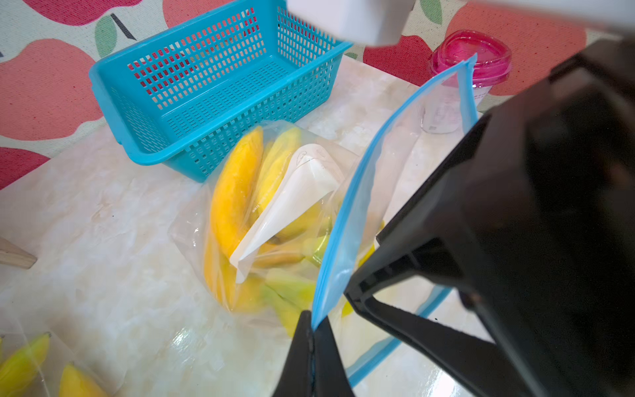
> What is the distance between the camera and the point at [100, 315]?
Roughly 26.7 cm.
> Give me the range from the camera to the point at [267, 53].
Roughly 49.6 cm.
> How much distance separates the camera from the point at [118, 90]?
Roughly 35.9 cm.
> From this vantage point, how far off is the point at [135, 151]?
Roughly 25.0 cm.
